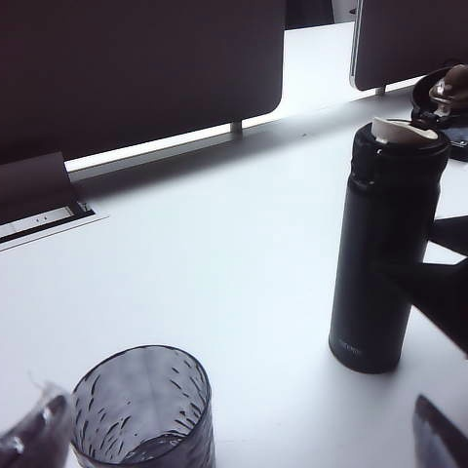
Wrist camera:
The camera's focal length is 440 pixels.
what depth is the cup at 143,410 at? ~30.3 cm.
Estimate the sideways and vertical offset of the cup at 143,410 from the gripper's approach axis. 8.6 cm to the left / 17.2 cm down.
